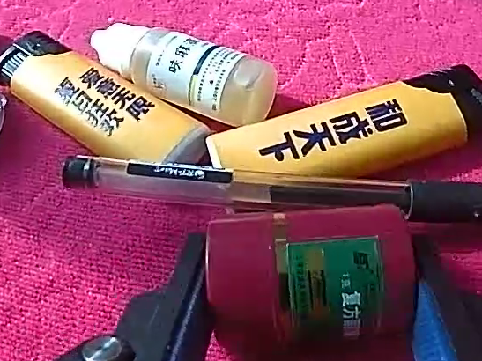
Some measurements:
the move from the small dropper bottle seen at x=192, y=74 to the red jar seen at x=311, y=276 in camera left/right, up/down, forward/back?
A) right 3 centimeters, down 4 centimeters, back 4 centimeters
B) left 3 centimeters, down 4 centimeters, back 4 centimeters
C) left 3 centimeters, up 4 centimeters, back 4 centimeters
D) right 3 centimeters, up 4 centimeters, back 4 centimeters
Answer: A
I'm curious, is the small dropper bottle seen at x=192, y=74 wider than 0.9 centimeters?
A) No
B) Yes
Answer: B
